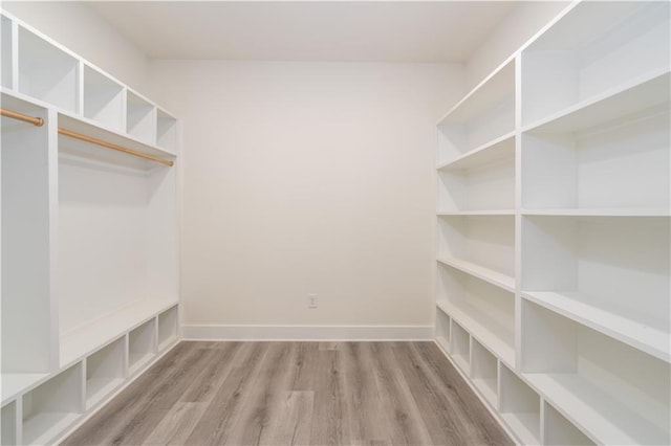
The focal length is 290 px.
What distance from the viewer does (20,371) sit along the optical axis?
1.42 m

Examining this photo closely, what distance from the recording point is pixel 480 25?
2.22 metres

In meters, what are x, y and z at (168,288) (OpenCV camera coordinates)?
(-1.52, 0.60, 2.68)

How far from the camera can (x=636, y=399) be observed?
120 cm

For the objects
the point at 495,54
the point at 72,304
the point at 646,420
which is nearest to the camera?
the point at 646,420

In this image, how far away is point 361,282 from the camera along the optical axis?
2.78 meters

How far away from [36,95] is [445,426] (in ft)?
9.45

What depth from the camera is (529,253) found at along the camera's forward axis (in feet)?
4.84

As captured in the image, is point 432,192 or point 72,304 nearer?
point 72,304

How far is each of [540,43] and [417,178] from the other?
4.77 feet

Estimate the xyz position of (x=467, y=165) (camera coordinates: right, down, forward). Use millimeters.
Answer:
(1111, -482, 2490)

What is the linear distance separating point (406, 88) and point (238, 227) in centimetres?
204

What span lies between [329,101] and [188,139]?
4.49 feet

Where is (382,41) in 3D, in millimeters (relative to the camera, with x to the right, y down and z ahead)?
(381, -1485, 2408)

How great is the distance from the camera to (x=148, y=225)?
2.69m

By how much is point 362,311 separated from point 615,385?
1.79m

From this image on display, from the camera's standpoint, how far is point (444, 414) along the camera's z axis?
5.63ft

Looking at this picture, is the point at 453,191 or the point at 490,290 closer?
the point at 490,290

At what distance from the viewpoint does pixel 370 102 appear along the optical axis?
108 inches

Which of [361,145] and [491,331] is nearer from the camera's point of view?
[491,331]

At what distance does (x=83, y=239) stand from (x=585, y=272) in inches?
117

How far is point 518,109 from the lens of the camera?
1.50 meters

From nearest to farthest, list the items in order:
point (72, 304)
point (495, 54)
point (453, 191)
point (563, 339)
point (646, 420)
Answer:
point (646, 420) → point (563, 339) → point (72, 304) → point (495, 54) → point (453, 191)
